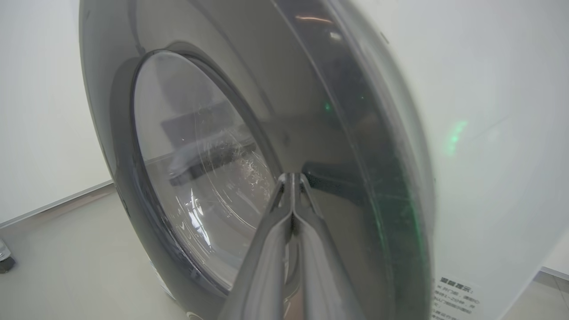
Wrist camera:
- How far from the camera would you say the spot at (190, 274) is, in cm? Tell me briefly.
- 32.2 cm from the camera.
- What distance is the spot at (175, 237) from the camera at, in cm? Tell me briefly.
- 33.0 cm from the camera.
- Compute the depth of the spot at (191, 277) in camera coordinates. Use cm. Tell me briefly.
- Depth: 32.1 cm.
- Work out how far the spot at (154, 212) is from the spot at (175, 237). Use cm. Tell me briefly.
- approx 4.9 cm
- Any idea how far the spot at (190, 274) is from the spot at (191, 277), in cm? Tell me briefly.
- I'd say 0.4 cm.
